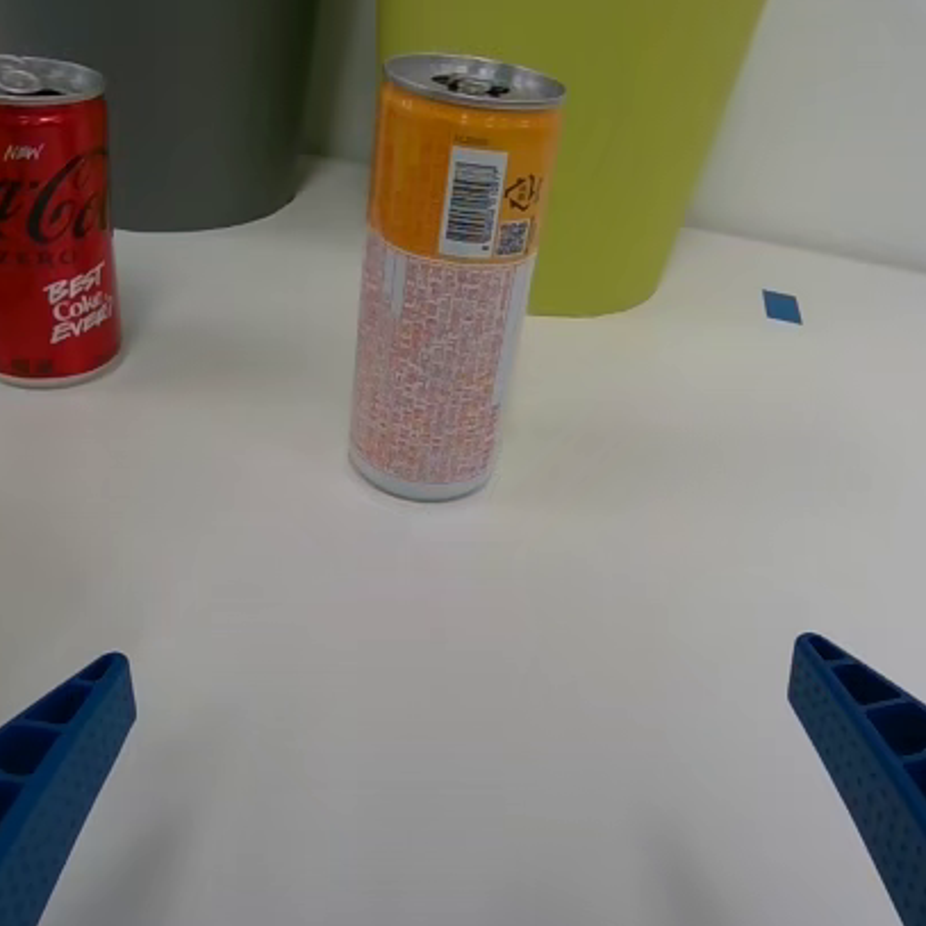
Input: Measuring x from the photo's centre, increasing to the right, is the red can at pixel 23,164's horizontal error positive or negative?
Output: negative
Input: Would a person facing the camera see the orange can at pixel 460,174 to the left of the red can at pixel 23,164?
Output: yes
